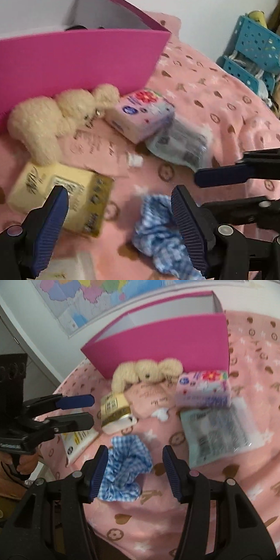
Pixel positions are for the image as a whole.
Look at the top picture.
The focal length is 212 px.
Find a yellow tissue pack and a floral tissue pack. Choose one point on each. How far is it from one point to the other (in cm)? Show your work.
Yellow tissue pack: pixel (83, 203), depth ≈ 14.8 cm
Floral tissue pack: pixel (139, 113), depth ≈ 22.6 cm
Offset across the image ≈ 8.7 cm
Depth offset = 22.6 - 14.8 = 7.8 cm
Total distance = √(offset across the image² + depth offset²) = √(8.7² + 7.8²) = 11.7 cm
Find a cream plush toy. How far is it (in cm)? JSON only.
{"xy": [57, 116], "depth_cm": 16.6}
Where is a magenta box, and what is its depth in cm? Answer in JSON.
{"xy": [23, 78], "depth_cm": 16.1}
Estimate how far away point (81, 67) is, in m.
0.19
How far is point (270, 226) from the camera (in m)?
0.10
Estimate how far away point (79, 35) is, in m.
0.16
